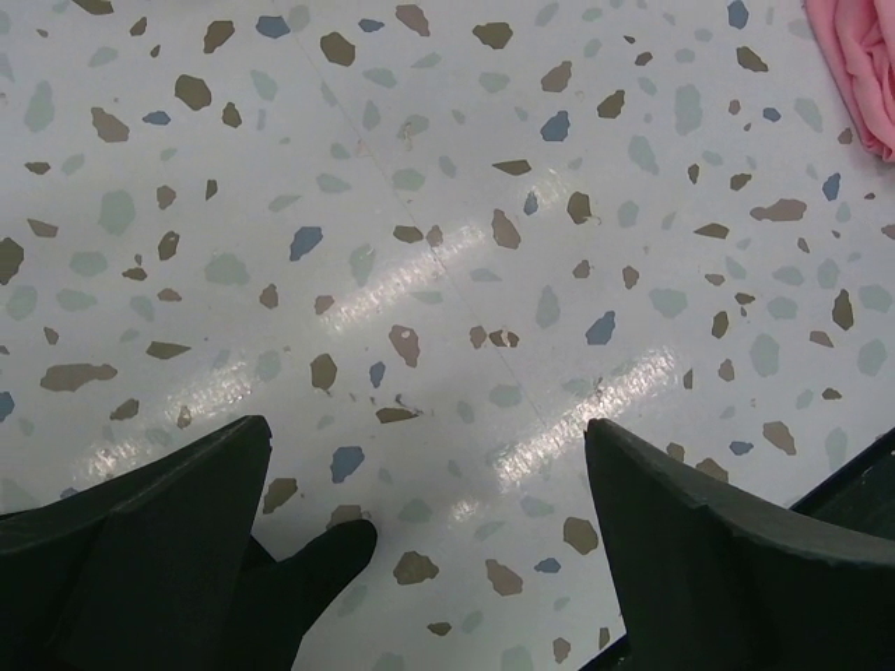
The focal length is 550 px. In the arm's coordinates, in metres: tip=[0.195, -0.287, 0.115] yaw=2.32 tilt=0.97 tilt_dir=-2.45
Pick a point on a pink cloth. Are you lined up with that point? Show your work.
Pink cloth: pixel (853, 28)
Spot straight below the gripper: (418, 421)
Error right in the image ≈ 0.221 m
Error up in the image ≈ 0.200 m
Image right, in the arm's axes = (cos(yaw), sin(yaw)) = (cos(2.32), sin(2.32)) = (-0.681, 0.732)
Image up, in the arm's axes = (-sin(yaw), cos(yaw)) = (-0.732, -0.681)
Move = error right × image right + error up × image up = 0.221 × (-0.681, 0.732) + 0.200 × (-0.732, -0.681) = (-0.297, 0.026) m
Goal = tip + move = (0.195, -0.287) + (-0.297, 0.026) = (-0.102, -0.261) m
Length of the move = √((-0.297)² + 0.026²) = 0.298 m
Lined up (within 0.02 m)? 0.298 ≥ 0.02, so no
